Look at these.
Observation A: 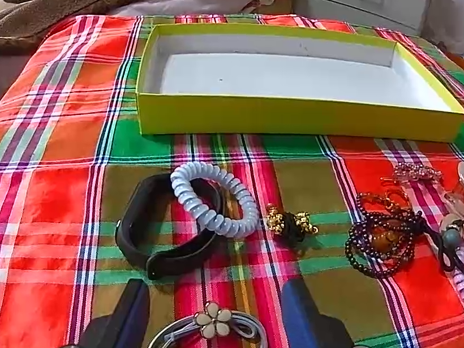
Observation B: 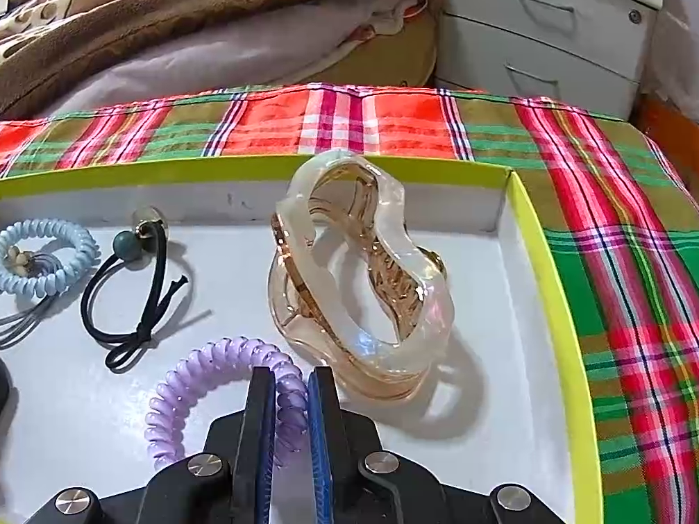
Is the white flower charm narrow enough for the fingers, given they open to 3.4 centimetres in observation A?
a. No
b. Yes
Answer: b
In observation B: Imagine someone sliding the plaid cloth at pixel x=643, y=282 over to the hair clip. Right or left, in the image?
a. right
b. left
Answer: b
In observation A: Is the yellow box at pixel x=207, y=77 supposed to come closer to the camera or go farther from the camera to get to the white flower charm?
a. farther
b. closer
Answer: b
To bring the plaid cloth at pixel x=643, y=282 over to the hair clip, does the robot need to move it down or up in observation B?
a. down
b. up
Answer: b
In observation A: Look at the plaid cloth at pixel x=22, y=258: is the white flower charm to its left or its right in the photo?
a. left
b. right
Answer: b
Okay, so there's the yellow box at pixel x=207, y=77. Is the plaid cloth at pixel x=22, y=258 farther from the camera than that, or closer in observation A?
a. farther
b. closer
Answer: b
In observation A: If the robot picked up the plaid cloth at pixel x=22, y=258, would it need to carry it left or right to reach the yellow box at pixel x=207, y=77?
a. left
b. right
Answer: b
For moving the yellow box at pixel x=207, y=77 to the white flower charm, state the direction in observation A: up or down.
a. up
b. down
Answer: b
